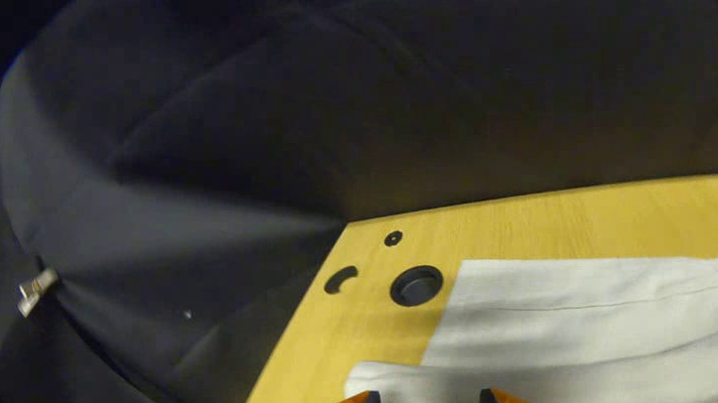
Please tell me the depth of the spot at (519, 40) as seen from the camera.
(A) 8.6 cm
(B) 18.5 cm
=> B
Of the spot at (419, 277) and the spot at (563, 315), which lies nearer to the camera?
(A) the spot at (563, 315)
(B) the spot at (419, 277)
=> A
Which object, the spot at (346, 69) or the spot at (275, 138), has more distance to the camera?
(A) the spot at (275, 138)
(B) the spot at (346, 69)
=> A
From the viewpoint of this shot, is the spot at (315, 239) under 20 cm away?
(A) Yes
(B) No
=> B
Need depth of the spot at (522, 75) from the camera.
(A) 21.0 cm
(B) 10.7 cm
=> A
